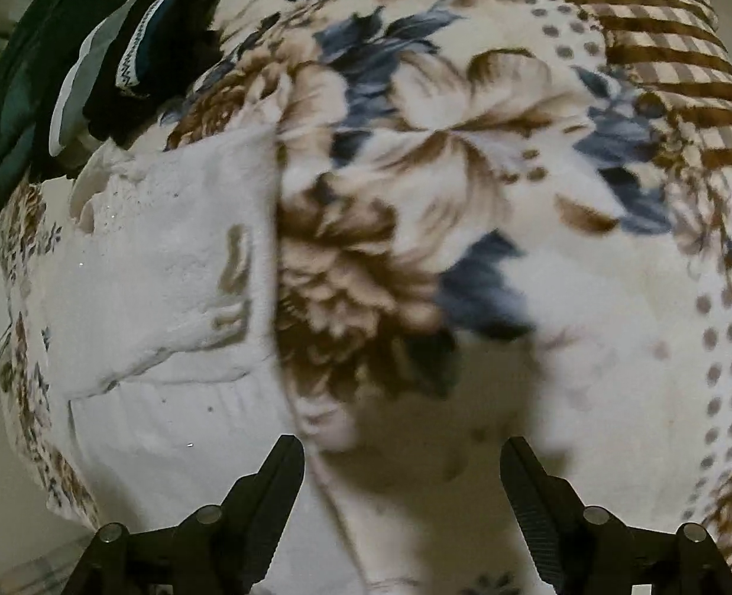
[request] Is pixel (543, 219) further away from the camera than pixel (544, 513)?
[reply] yes
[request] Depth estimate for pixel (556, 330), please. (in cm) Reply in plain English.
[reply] I'd estimate 18.3 cm.
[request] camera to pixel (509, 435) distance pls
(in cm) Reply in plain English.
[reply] Somewhere near 19.4 cm.
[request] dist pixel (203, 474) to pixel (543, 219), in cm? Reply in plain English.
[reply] It comes to 34.8 cm.
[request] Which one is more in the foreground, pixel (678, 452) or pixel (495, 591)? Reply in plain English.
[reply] Looks like pixel (678, 452).
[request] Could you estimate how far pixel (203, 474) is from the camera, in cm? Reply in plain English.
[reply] About 29.3 cm.
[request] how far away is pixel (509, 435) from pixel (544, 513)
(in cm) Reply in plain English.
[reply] Approximately 13.9 cm.
